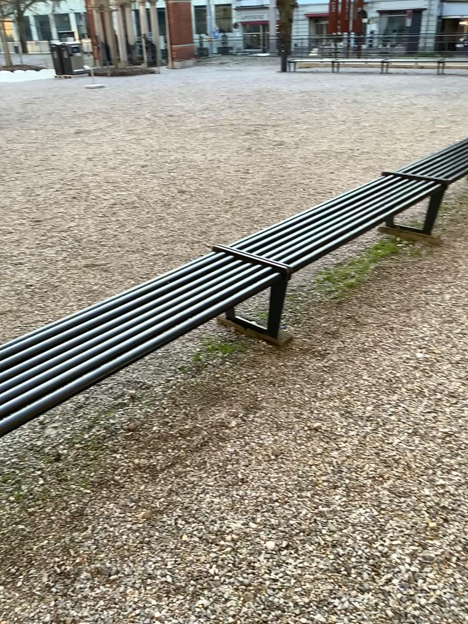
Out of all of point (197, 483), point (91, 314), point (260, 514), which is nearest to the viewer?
point (260, 514)

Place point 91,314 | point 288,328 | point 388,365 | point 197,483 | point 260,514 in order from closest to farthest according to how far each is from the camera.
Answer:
point 260,514
point 197,483
point 91,314
point 388,365
point 288,328

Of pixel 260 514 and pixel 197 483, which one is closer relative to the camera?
pixel 260 514

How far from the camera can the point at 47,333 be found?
2.18 metres

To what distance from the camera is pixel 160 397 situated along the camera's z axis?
254 cm

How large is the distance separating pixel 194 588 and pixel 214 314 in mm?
1164

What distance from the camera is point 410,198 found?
405 cm

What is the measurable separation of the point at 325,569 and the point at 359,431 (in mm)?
692

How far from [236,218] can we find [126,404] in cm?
267

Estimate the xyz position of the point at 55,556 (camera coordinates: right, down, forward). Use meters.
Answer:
(-0.61, 0.84, 1.79)

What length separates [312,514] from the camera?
6.19 feet

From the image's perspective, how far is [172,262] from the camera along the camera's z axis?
13.4ft

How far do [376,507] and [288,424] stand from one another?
55 centimetres

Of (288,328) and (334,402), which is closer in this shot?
(334,402)

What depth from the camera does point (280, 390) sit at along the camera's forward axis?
257cm

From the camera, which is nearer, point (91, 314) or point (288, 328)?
point (91, 314)

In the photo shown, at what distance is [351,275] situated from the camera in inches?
145

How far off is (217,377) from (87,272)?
5.79ft

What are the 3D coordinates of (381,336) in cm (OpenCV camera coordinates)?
(84, 14, 296)

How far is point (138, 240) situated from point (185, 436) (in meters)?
2.51

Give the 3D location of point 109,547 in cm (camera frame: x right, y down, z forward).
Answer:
(-43, 81, 181)

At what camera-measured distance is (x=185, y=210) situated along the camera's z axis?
4931mm

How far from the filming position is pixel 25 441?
90.8 inches
